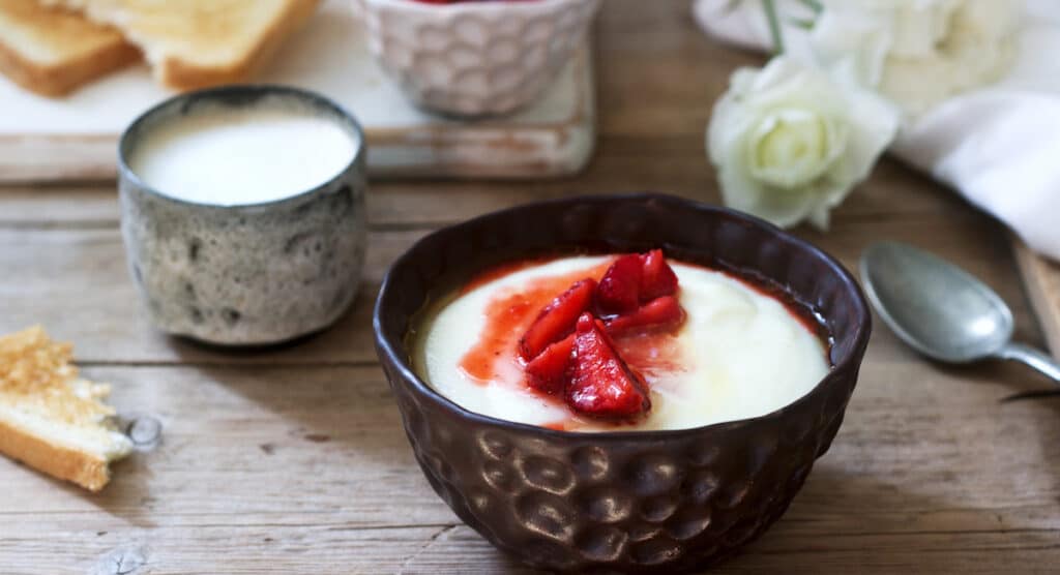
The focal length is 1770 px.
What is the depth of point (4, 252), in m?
0.623
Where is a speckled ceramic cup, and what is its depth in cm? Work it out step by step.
Position in the image: (244, 240)
Edges: (123, 223), (362, 253)
Apparent span = sqrt((362 - 123)^2 + (253 - 223)^2) = 241 px
Physical span: about 7.5 cm
Distance from the camera = focal length * physical span / apparent span = 1770 * 7.5 / 241 = 55.1 cm
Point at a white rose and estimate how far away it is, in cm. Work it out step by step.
Position in the image: (796, 139)
Edges: (715, 164), (895, 109)
Apparent span = sqrt((895 - 715)^2 + (164 - 109)^2) = 188 px
Physical span: about 6.7 cm
Distance from the camera = focal length * physical span / apparent span = 1770 * 6.7 / 188 = 63.1 cm
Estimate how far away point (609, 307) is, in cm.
48.1
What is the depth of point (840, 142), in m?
0.619
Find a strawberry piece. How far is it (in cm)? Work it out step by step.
Position in the image: (602, 379)
Edges: (578, 319), (624, 418)
Apparent span = sqrt((624 - 578)^2 + (418 - 319)^2) = 109 px
Physical span: about 2.8 cm
Distance from the camera = focal length * physical span / apparent span = 1770 * 2.8 / 109 = 45.5 cm
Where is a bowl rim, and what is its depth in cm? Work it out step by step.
Position in the image: (452, 407)
Edges: (372, 327), (869, 314)
Apparent span = sqrt((869 - 372)^2 + (327 - 314)^2) = 497 px
Physical span: about 12.8 cm
Distance from the camera = focal length * physical span / apparent span = 1770 * 12.8 / 497 = 45.6 cm
